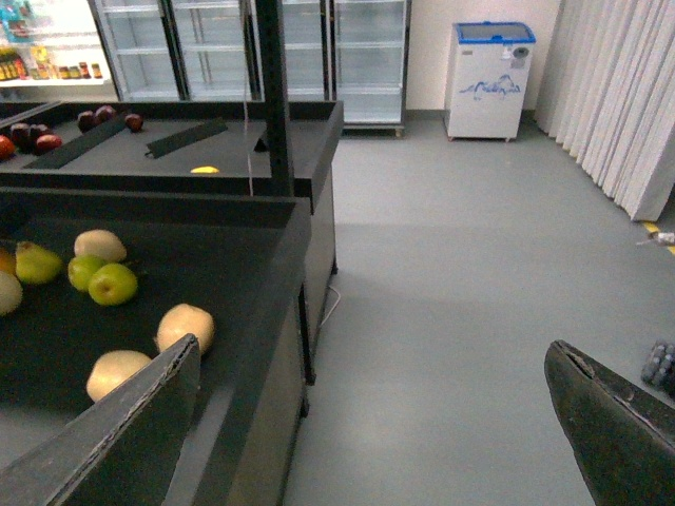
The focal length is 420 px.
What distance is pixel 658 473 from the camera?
2.71 inches

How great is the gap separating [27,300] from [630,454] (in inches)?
36.73

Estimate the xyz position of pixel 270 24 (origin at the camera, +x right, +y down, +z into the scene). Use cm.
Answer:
(-12.9, -44.6, 79.6)

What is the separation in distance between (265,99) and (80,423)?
0.884 m

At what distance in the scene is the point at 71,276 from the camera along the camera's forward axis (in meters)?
0.756

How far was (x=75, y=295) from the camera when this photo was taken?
77.4 centimetres

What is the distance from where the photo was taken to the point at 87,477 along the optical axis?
0.201 ft

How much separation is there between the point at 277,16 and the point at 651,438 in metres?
0.888

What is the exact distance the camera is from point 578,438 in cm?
8.7

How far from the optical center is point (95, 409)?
0.235ft

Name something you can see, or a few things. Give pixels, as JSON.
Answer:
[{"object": "small yellow fruit", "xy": [205, 170]}]

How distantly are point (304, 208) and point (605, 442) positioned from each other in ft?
2.640

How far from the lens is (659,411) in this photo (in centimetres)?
7.3

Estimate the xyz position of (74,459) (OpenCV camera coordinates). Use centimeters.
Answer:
(-4.0, 3.0, 6.2)

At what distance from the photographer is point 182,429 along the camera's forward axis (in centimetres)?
9.0
